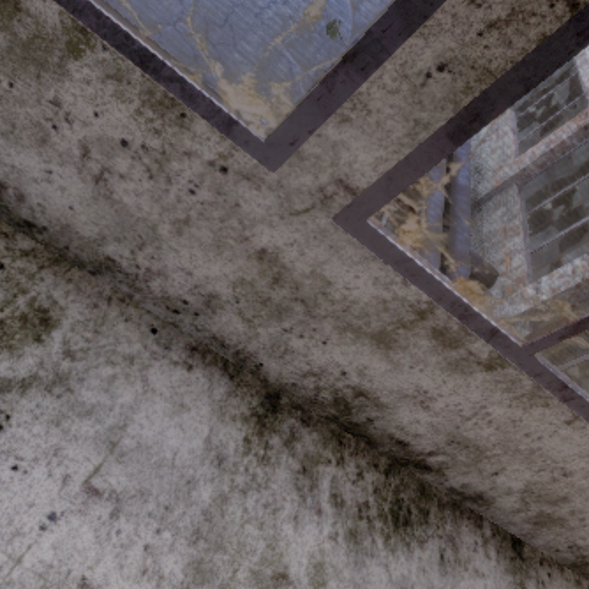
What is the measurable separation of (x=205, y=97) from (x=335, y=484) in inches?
59.0

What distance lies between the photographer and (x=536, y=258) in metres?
13.6

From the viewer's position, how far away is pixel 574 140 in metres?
12.1

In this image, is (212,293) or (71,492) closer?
(71,492)

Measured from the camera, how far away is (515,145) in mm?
14428

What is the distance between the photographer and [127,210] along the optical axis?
5.67ft

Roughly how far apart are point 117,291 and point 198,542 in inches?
33.6

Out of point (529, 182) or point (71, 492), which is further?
point (529, 182)

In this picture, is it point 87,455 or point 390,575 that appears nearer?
point 87,455

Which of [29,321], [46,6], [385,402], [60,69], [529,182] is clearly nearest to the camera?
[46,6]

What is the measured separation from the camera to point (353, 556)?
6.88ft

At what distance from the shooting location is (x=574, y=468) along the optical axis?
2.18 meters

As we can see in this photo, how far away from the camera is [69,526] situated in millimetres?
1612

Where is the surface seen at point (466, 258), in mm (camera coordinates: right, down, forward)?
(3514, -744, 11102)

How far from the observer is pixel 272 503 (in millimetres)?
1999

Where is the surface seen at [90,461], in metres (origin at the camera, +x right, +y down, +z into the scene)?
(-0.57, 0.47, 1.72)

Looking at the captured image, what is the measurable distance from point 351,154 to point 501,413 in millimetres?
1182

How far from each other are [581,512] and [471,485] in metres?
0.50

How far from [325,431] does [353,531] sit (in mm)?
381

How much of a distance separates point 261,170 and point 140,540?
3.62 feet

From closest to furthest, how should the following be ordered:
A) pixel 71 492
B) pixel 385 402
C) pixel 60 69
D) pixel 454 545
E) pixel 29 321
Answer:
pixel 60 69 → pixel 71 492 → pixel 29 321 → pixel 385 402 → pixel 454 545

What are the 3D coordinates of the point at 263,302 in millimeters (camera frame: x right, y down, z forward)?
(-93, 22, 1886)

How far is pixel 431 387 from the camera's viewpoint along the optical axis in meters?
2.01
